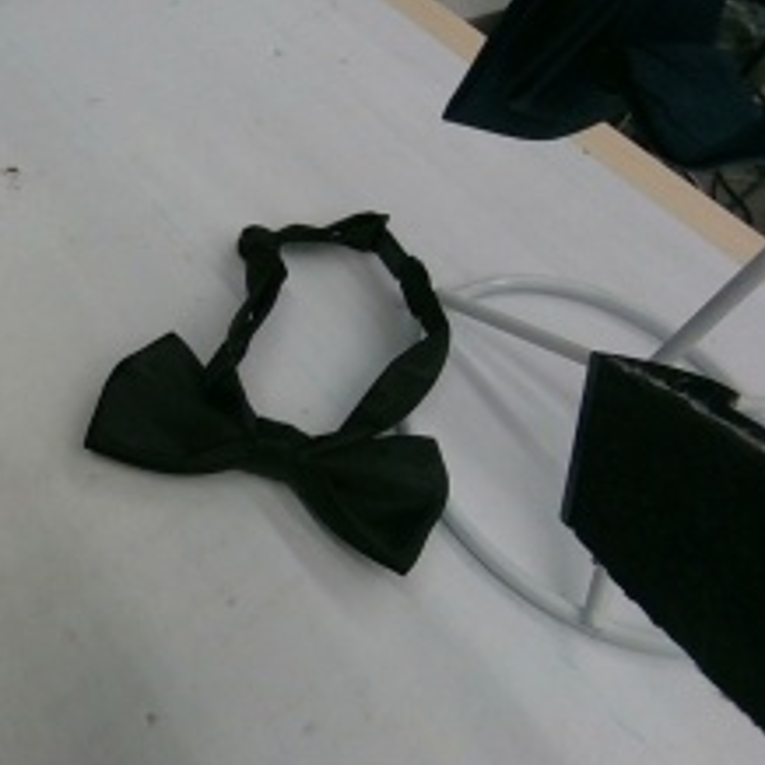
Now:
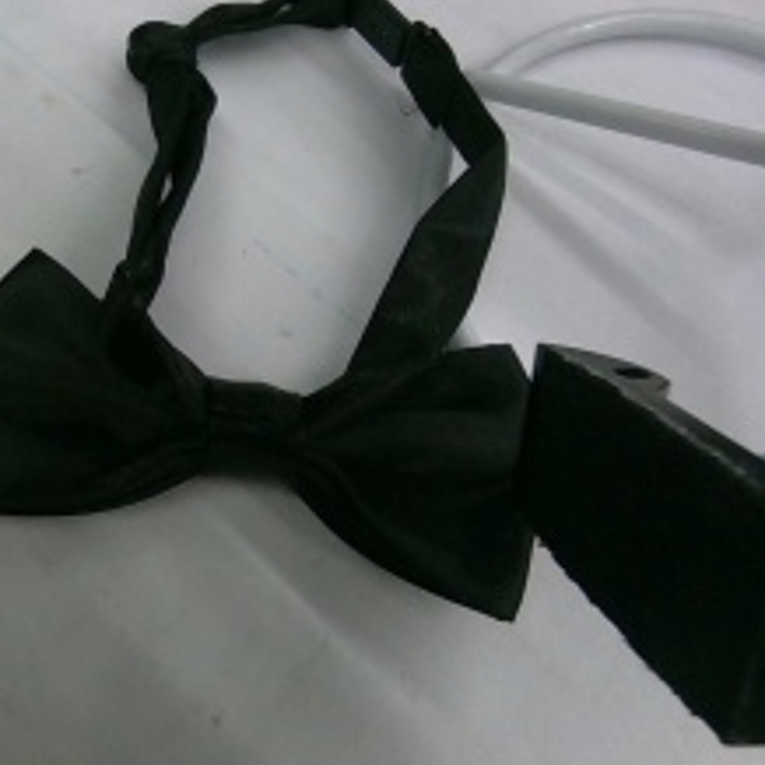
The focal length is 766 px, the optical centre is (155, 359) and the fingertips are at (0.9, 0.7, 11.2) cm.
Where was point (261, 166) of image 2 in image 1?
[307, 320]
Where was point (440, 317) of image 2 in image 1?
[393, 413]
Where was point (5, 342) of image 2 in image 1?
[149, 374]
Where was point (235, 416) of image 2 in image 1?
[273, 436]
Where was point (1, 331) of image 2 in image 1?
[148, 369]
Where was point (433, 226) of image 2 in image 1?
[400, 365]
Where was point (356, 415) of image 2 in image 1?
[338, 450]
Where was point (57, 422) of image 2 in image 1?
[170, 421]
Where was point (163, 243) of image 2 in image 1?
[247, 340]
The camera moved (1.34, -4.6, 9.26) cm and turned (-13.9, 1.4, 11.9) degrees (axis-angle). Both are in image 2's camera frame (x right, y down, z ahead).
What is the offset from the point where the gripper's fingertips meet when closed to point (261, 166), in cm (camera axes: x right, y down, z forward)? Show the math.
Same point in image 1: (307, 320)
Lens distortion: small
Without the rotation = (307, 320) rotated by (13.9, -1.4, -11.9) degrees = (263, 99)
Disparity in y = 99 - 166 = -67 px
Pixels from centre = 99 - 359 = -260 px
Depth = (focal length * move down - pixels from centre * move ahead) / disparity = (766 * (-4.6) - (-260) * 9.26) / (-67) = (-3523.6 - (-2407.6)) / (-67) = -1116 / (-67) = 16.7 cm
Right of the camera = (x - centre x) * depth / focal length = (261 - 155) * 16.7 / 766 = 2.3 cm
Down from the camera = (y - centre y) * depth / focal length = (166 - 359) * 16.7 / 766 = -4.2 cm
From the fingertips = (right, down, depth) - fingertips = (2.3, -4.2, 16.7) - (0.9, 0.7, 11.2) = (1.4, -4.9, 5.5) cm
Would closing now pinch that exact spot? no
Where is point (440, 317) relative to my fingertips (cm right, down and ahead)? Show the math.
Same point in image 1: (393, 413)
Lens distortion: small
Without the rotation = (393, 413) rotated by (13.9, -1.4, -11.9) degrees = (364, 178)
Disparity in y = 178 - 317 = -139 px
Pixels from centre = 178 - 359 = -181 px
Depth = (focal length * move down - pixels from centre * move ahead) / disparity = (766 * (-4.6) - (-181) * 9.26) / (-139) = (-3523.6 - (-1676.06)) / (-139) = -1847.54 / (-139) = 13.3 cm
Right of the camera = (x - centre x) * depth / focal length = (440 - 155) * 13.3 / 766 = 4.9 cm
Down from the camera = (y - centre y) * depth / focal length = (317 - 359) * 13.3 / 766 = -0.7 cm
From the fingertips = (right, down, depth) - fingertips = (4.9, -0.7, 13.3) - (0.9, 0.7, 11.2) = (4.0, -1.4, 2.1) cm
Would closing now pinch that exact spot? no
